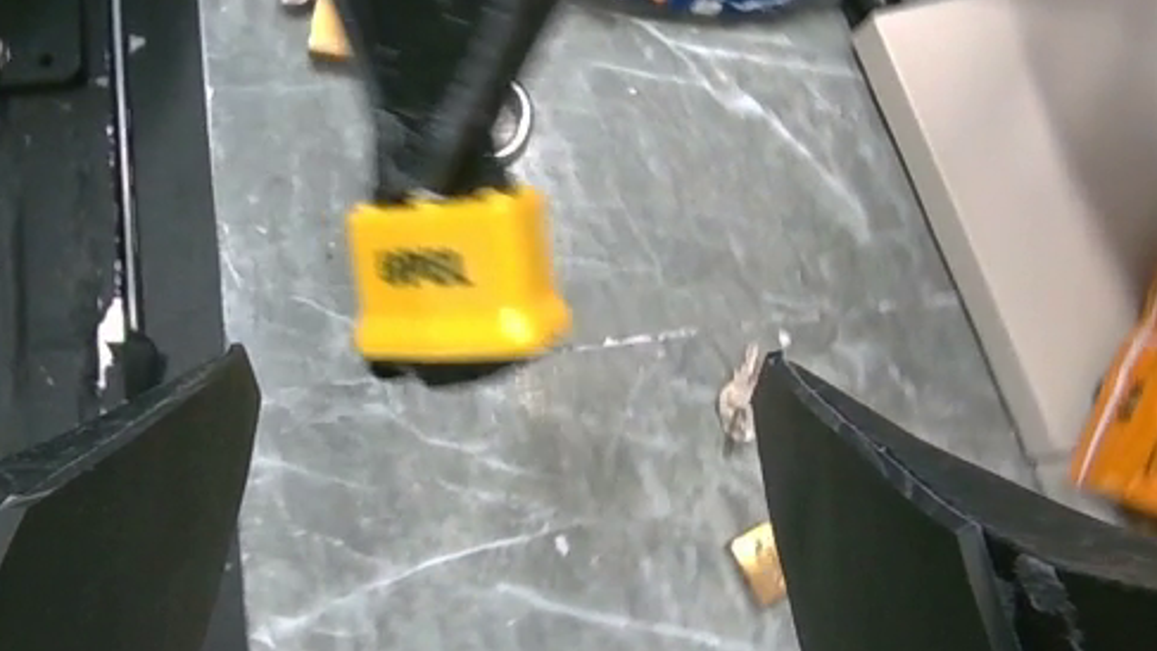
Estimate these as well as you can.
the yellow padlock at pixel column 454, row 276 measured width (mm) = 45
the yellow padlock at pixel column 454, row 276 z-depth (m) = 0.20
